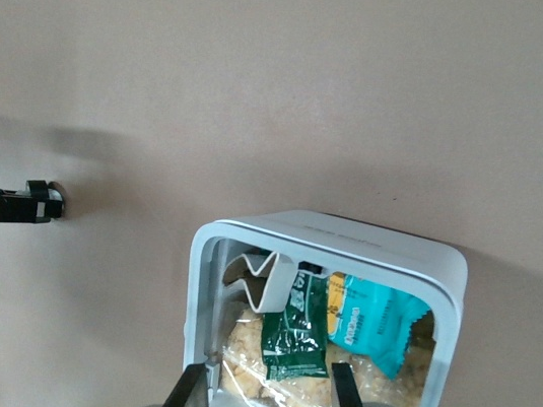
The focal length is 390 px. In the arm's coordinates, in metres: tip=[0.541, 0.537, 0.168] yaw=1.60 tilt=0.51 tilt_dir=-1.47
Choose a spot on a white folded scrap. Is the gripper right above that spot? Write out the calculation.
White folded scrap: pixel (264, 278)
Where the gripper would land: (322, 335)
Error right in the image ≈ -0.036 m
Error up in the image ≈ 0.028 m
Image right, in the arm's axes = (cos(yaw), sin(yaw)) = (cos(1.60), sin(1.60)) = (-0.029, 1.000)
Image up, in the arm's axes = (-sin(yaw), cos(yaw)) = (-1.000, -0.029)
Move = error right × image right + error up × image up = -0.036 × (-0.029, 1.000) + 0.028 × (-1.000, -0.029) = (-0.027, -0.037) m
Target = tip + move = (0.541, 0.537) + (-0.027, -0.037) = (0.514, 0.500) m
Distance to move = √((-0.027)² + (-0.037)²) = 0.046 m
Lined up (within 0.02 m)? 0.046 ≥ 0.02, so no
